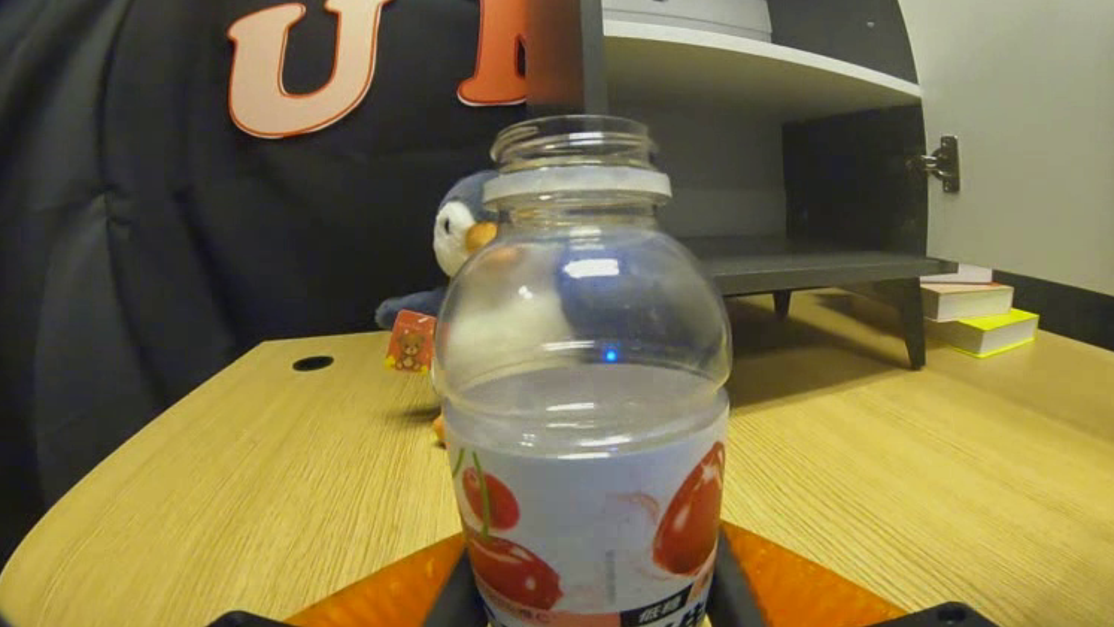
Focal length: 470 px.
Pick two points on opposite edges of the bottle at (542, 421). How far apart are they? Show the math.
Real span: about 5.9 cm
Endpoints: (442, 419), (727, 427)
Span in pixels = sqrt((727 - 442)^2 + (427 - 419)^2) = 285 px
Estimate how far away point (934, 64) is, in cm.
31.0
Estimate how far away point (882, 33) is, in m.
0.370
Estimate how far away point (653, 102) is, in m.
0.485
